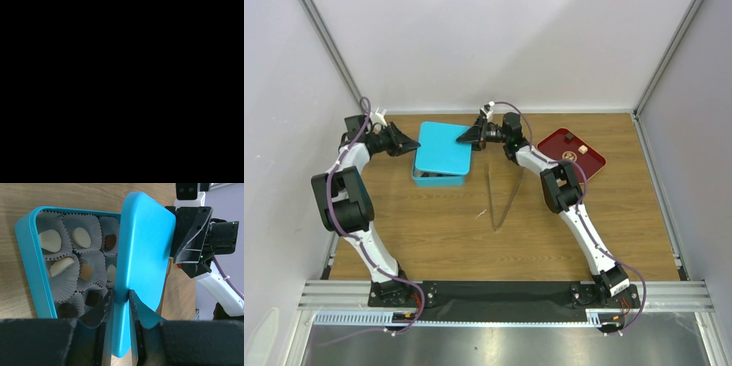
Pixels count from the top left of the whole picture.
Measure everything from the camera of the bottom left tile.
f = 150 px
[request] Need to know if point (184,311) is further from the camera than point (165,231).
1: Yes
2: No
[reply] 1
[request] Determine whether point (232,282) is positioned farther from the camera than the chocolate located at (50,240).
1: No
2: Yes
[reply] 2
[request] From the camera, how far is point (101,286)?
1: 28 cm
2: 15 cm
[reply] 1
[request] Point (196,218) or point (131,215), farther from camera?
1: point (131,215)
2: point (196,218)
[reply] 2
[request] Find the depth of point (175,317).
1: 67 cm
2: 290 cm
3: 607 cm
4: 139 cm
[reply] 1
[request] Give the 3D distance separating the chocolate located at (50,240) and point (196,218).
1: 25 cm
2: 41 cm
[reply] 1
